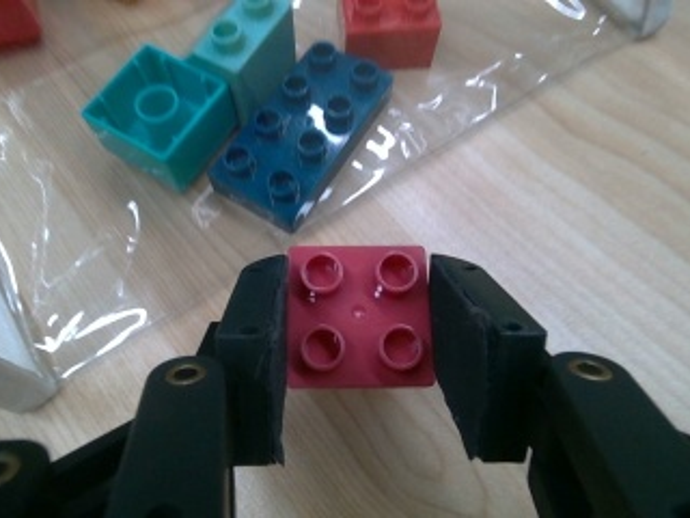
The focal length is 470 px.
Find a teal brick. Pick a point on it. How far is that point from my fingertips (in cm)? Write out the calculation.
Where the fingertips would meet: at (355, 295), depth ≈ 11.2 cm
Teal brick: at (158, 115), depth ≈ 14.7 cm
Forward = object depth - fingertip depth = 14.7 - 11.2 = 3.5 cm
Right of the fingertips ≈ -5.9 cm
Down from the fingertips ≈ -5.4 cm
Total distance = √(forward² + right² + down²) = √(3.5² + (-5.9)² + (-5.4)²) = 8.7 cm
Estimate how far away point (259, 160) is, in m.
0.144
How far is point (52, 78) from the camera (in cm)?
17.0
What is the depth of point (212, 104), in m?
0.137
